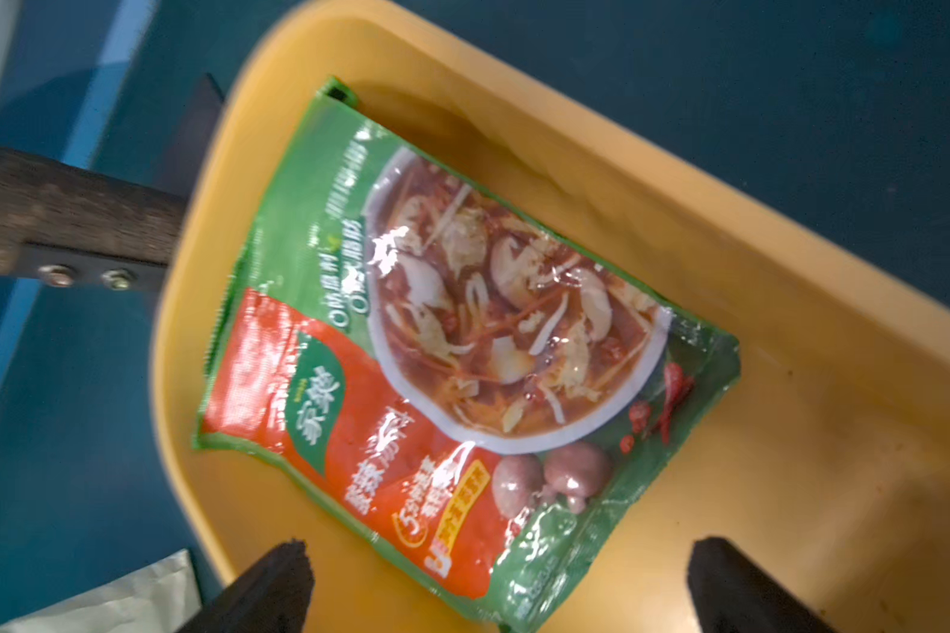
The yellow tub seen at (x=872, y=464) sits 0.104 metres from the gripper's fingertips.
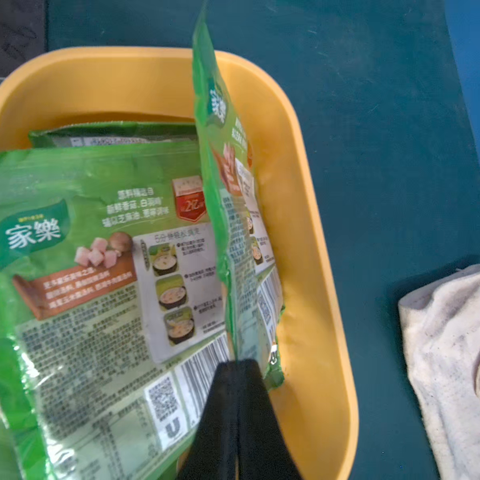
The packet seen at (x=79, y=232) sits 0.086 metres from the gripper's fingertips.
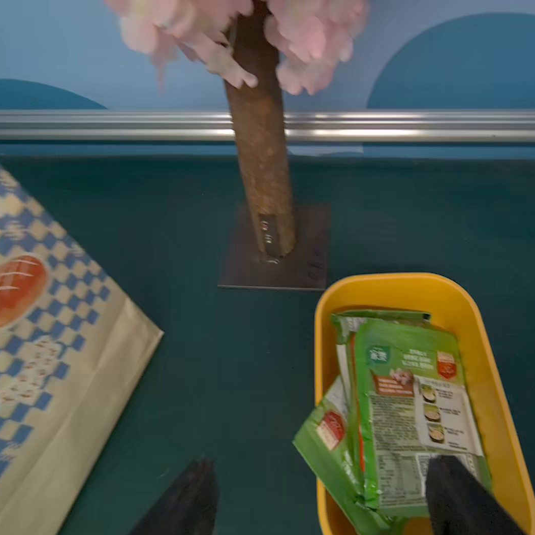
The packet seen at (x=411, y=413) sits 0.247 metres from the gripper's fingertips.
